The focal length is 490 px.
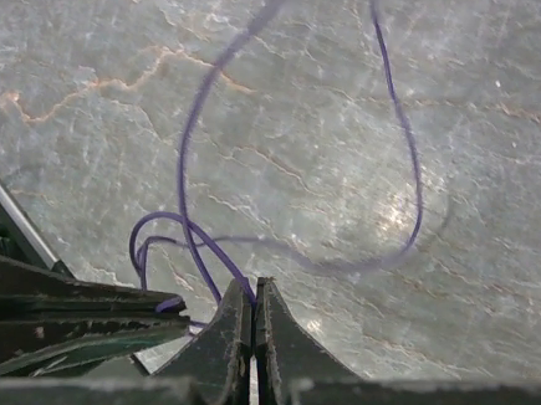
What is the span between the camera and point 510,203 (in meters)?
0.217

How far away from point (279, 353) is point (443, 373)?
164 mm

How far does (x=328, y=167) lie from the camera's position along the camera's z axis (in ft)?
0.857

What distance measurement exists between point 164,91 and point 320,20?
0.112m

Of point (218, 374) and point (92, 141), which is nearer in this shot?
point (218, 374)

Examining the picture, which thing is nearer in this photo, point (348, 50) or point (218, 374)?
point (218, 374)

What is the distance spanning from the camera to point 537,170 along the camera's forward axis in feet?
0.701

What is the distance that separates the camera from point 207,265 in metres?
0.293

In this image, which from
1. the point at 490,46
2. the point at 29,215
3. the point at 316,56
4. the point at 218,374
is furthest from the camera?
the point at 29,215

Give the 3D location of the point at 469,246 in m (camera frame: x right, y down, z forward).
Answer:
(0.091, 0.020, 0.224)

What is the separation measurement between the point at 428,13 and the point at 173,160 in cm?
16.9

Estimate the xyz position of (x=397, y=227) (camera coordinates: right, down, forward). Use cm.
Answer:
(6.2, 1.3, 24.1)

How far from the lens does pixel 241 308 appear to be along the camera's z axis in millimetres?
116

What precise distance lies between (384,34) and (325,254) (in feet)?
0.384

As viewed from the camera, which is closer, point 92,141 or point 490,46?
point 490,46

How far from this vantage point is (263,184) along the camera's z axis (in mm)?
280

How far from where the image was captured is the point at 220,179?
29.5 cm

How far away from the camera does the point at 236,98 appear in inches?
11.61

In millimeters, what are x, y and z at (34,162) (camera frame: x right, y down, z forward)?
(-188, -32, 384)

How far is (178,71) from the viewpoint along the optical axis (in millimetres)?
319

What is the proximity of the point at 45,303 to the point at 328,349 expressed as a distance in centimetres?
16.2

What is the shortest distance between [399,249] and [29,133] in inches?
12.19

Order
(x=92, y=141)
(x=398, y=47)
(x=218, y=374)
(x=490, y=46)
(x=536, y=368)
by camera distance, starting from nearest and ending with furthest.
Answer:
(x=218, y=374), (x=536, y=368), (x=490, y=46), (x=398, y=47), (x=92, y=141)
